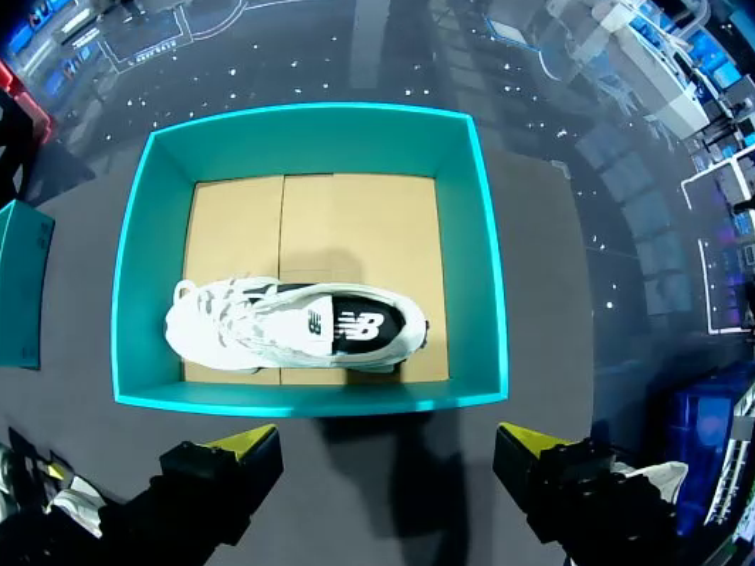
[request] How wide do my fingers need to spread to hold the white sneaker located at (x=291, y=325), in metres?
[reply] 0.076 metres
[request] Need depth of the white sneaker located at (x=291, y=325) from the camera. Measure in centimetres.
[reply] 26.7 centimetres
